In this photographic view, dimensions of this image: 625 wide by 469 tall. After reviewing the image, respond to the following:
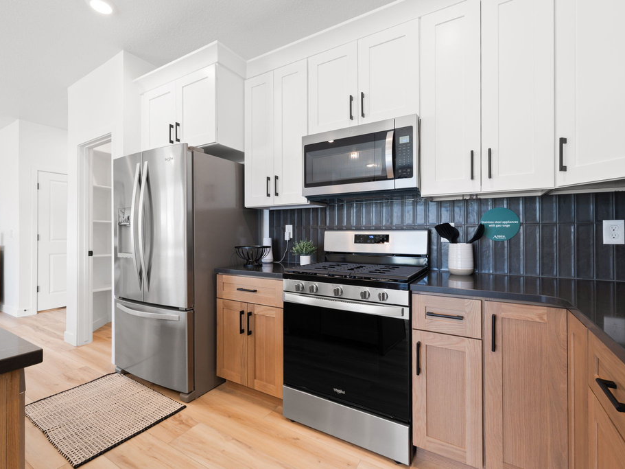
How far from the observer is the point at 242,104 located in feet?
8.61

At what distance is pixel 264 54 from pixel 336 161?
3.68ft

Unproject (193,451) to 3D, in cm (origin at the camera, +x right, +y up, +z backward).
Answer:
(-65, -117, -170)

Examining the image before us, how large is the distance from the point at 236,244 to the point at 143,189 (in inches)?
31.4

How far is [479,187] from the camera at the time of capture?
5.79 ft

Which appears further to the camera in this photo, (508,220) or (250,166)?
(250,166)

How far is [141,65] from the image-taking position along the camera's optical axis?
289 cm

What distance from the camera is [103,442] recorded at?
175 centimetres

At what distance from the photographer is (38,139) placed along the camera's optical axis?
4479 mm

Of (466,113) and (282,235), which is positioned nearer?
(466,113)

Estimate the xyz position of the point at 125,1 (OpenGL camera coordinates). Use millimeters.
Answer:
(-1265, 1568, -2117)

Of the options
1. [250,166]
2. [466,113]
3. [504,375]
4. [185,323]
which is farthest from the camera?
[250,166]

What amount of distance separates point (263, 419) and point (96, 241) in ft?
9.65

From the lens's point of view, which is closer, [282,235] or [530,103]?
[530,103]

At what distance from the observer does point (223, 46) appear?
93.8 inches

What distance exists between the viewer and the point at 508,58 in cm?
167

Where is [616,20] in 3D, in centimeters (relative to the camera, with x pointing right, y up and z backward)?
(123, 87, -130)

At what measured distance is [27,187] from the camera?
14.2 ft

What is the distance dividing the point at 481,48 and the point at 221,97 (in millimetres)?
1765

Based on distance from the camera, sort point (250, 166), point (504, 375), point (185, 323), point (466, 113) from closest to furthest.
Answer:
point (504, 375) → point (466, 113) → point (185, 323) → point (250, 166)

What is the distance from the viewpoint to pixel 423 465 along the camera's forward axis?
162cm

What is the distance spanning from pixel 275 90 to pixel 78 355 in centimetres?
300

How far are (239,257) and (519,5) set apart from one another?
2.34 m
